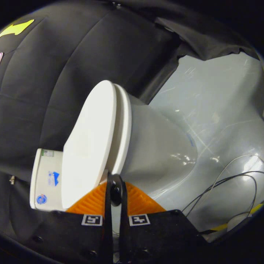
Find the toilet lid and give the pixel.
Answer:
(88,147)

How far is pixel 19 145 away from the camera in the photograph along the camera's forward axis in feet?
2.095

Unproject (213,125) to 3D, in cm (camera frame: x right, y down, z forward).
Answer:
(35.2, -3.1, 41.9)

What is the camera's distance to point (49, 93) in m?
0.545

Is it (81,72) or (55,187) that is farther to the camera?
(81,72)

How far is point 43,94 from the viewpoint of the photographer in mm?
530

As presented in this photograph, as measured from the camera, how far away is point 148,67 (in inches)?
27.28

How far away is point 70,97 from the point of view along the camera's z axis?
62.6 cm

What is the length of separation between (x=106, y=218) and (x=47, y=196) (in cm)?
48.4

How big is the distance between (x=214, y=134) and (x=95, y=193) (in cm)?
49.0

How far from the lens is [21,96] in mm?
450

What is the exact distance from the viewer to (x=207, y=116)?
0.455m

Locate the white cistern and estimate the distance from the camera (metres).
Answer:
[44, 180], 0.382 metres

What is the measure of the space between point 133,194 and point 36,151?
1.061 m

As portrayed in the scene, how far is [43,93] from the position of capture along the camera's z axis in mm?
522

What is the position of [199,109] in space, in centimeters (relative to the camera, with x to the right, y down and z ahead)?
(33.6, -12.5, 49.7)

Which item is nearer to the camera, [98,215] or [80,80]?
[98,215]

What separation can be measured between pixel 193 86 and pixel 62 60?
758 mm

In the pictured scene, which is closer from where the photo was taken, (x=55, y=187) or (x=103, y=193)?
(x=103, y=193)

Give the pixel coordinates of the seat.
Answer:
(122, 128)
